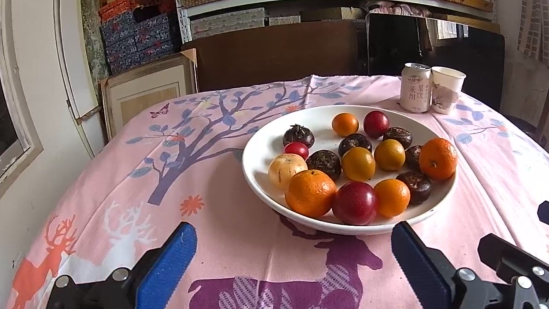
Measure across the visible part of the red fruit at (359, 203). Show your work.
Actual size ≈ 3.7 cm
Edge pixels: (333, 201), (378, 205)
Size in the image = √((378 - 333)² + (205 - 201)²) = 45 px
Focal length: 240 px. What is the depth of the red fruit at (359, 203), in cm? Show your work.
Depth = focal length × actual size / size in the image = 240 × 3.7 / 45 = 19.7 cm
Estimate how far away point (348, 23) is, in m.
1.018
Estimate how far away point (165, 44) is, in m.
1.095
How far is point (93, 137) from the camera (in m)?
1.046
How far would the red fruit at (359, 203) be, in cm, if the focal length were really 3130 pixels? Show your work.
Depth = focal length × actual size / size in the image = 3130 × 3.7 / 45 = 257.4 cm
